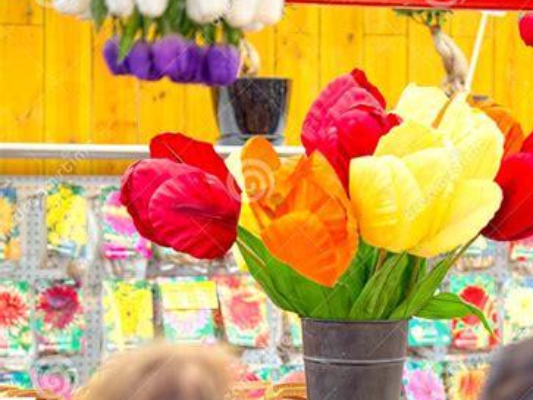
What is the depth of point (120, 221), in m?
11.016
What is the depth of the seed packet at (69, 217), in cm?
1100.8
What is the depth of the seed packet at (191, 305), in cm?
1103.1
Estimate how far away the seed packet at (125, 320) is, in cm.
1105.5
